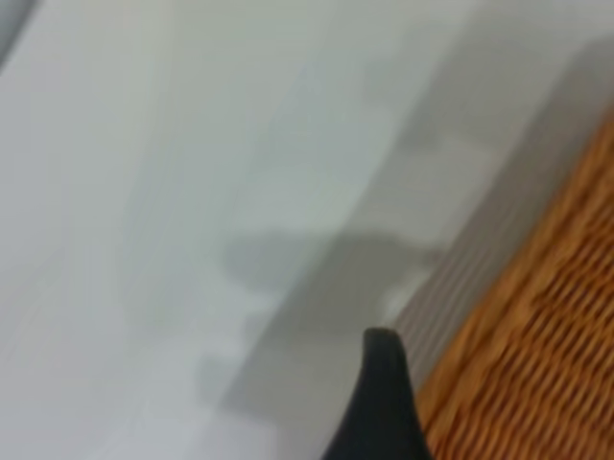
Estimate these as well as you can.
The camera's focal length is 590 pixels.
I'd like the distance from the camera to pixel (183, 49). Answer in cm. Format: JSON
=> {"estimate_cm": 30.6}
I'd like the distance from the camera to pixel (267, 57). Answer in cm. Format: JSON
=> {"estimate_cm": 30.0}
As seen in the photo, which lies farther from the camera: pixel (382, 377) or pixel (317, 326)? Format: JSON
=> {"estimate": "pixel (317, 326)"}
